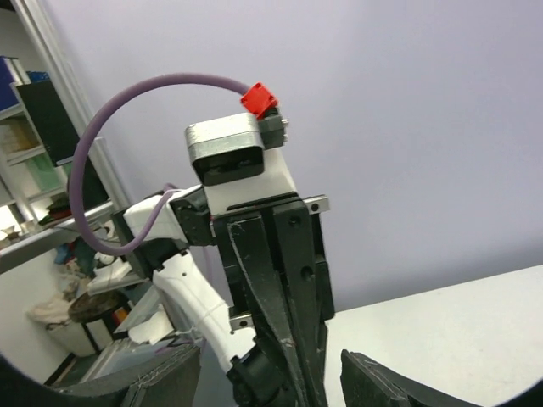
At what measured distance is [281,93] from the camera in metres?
0.65

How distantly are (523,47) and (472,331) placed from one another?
52.0 cm

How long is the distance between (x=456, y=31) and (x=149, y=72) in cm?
57.9

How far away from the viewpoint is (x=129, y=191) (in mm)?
736

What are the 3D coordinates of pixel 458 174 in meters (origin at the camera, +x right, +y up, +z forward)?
(0.394, 0.059, 0.693)

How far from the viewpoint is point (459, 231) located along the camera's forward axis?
0.74m

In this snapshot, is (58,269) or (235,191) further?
(58,269)

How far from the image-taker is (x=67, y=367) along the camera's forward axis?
2109mm

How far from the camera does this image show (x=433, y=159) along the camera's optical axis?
2.251 ft

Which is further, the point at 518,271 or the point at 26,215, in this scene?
the point at 26,215

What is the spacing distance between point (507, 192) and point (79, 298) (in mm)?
1655

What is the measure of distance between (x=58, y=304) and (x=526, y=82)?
7.866 ft

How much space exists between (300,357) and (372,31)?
1.986 feet

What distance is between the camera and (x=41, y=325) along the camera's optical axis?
6.671 ft

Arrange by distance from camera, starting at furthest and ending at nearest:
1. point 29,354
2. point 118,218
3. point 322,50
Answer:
point 29,354, point 322,50, point 118,218

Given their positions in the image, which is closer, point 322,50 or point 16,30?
point 322,50

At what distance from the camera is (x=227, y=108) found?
0.66 meters

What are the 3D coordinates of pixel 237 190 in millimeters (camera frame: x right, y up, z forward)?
(-21, 8, 212)

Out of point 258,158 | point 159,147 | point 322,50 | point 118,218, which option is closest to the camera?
point 258,158

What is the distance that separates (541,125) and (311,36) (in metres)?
0.48

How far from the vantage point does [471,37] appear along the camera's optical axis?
0.61m

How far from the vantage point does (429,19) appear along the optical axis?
597mm

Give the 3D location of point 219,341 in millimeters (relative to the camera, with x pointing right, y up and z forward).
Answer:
(-74, -203, 486)
